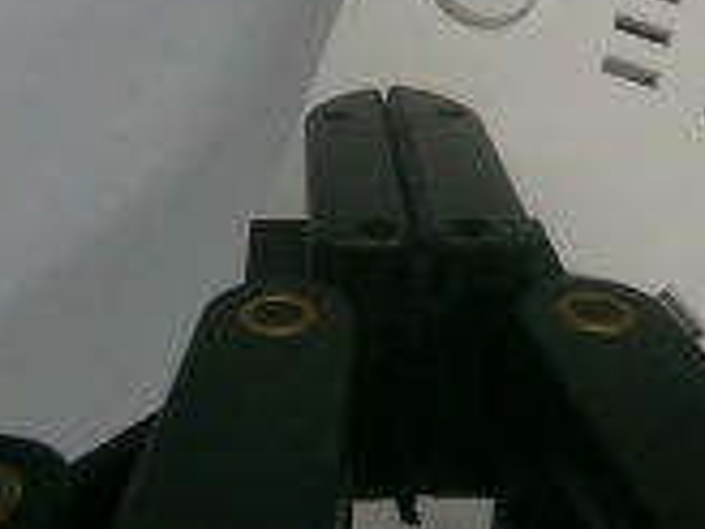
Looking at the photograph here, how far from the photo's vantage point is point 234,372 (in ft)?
0.23

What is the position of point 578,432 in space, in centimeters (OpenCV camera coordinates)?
(1.6, 1.2, 6.6)

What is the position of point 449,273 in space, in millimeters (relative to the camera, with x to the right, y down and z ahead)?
(8, 1, 81)

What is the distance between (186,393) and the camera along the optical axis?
66 mm

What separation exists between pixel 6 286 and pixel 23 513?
3.48 inches

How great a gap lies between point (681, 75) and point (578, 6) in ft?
0.06

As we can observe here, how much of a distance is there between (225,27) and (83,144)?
0.03 metres

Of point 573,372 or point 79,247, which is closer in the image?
point 573,372

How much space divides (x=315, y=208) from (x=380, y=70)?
1.68 inches

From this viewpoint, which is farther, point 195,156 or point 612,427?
point 195,156

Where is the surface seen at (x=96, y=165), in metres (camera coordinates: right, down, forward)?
(-0.040, -0.016, 0.145)

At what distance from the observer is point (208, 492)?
0.191ft

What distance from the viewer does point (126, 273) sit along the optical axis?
14.3cm

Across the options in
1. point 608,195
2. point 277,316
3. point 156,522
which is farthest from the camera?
point 608,195

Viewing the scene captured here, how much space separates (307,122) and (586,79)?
0.04 m

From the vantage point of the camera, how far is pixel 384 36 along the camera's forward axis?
123 millimetres

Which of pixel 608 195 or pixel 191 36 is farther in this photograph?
pixel 191 36

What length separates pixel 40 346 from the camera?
140mm

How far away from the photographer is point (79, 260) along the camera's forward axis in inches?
5.62

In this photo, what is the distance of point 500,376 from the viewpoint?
0.264ft

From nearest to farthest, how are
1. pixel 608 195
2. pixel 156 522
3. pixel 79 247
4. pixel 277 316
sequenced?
pixel 156 522
pixel 277 316
pixel 608 195
pixel 79 247

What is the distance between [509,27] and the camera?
0.12 m

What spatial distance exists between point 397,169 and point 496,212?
1.3cm
